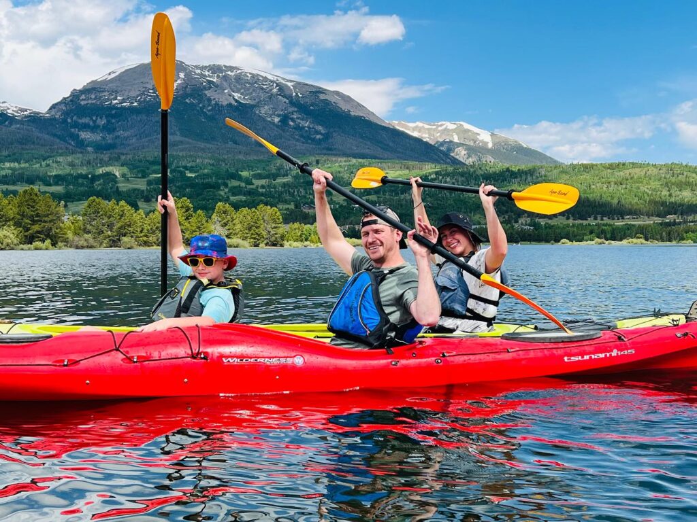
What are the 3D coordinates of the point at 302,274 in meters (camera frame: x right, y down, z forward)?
(-2.84, 0.86, 37.94)

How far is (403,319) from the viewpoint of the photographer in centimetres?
725

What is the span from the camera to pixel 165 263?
9.68 m

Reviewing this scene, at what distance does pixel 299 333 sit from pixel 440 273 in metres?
2.24

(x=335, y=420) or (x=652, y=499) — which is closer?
(x=652, y=499)

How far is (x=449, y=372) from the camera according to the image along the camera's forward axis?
8008 millimetres

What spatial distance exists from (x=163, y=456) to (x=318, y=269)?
127ft

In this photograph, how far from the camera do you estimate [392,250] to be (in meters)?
7.02

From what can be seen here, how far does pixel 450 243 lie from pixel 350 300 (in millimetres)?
1910

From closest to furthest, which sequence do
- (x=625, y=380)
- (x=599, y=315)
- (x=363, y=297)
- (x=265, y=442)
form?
(x=265, y=442) < (x=363, y=297) < (x=625, y=380) < (x=599, y=315)

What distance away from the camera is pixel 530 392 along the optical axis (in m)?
7.99

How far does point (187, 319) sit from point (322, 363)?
169 centimetres

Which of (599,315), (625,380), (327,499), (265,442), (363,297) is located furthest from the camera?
(599,315)

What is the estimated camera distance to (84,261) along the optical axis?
5481 cm

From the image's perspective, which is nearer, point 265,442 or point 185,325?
point 265,442

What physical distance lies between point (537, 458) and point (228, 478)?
8.85 ft

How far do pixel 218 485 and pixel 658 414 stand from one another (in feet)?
16.6

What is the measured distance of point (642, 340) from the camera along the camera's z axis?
9.09 m

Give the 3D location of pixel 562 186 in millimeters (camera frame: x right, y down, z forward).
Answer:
(3088, -1075, 8867)

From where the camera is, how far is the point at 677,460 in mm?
5414

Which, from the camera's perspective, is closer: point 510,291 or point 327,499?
point 327,499

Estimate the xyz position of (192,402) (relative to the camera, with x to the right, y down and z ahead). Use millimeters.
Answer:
(-1810, 1644, 7121)

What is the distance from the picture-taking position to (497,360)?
324 inches
